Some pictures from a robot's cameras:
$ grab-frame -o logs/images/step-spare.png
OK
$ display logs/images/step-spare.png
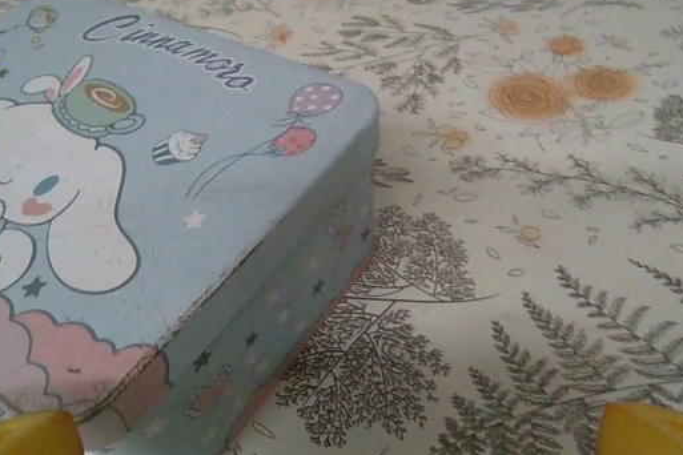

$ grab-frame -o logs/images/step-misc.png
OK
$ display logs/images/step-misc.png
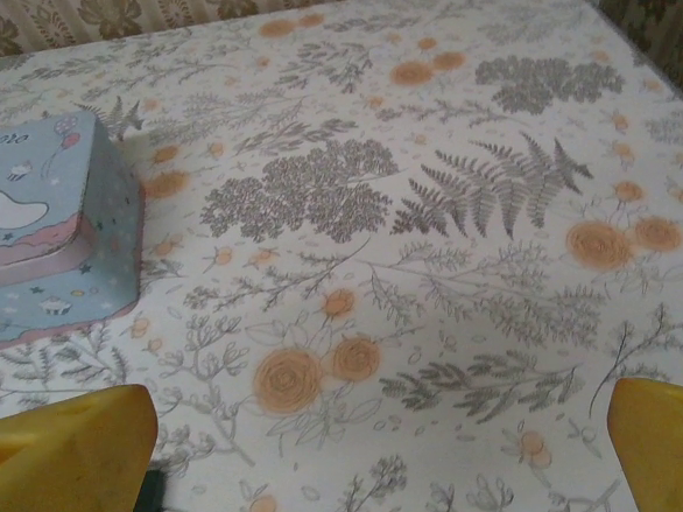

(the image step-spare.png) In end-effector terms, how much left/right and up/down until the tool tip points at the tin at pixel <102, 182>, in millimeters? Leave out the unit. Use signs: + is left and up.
(+66, +23)
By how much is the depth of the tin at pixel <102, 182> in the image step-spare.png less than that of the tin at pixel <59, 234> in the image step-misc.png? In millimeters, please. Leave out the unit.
99
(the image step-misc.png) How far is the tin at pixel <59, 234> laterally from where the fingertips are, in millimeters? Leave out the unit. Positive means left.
+173
